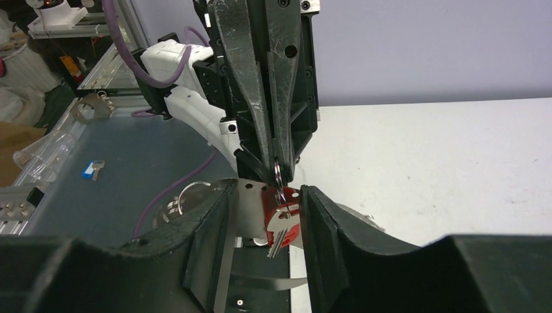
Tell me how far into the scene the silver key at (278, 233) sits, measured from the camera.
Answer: 6.1 inches
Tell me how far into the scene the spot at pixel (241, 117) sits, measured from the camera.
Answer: 8.1 inches
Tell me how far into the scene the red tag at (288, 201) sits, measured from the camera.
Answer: 5.9 inches
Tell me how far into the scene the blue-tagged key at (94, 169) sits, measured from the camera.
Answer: 24.3 inches
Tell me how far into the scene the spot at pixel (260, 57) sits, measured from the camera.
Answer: 7.2 inches
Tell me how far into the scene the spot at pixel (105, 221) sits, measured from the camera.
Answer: 21.1 inches
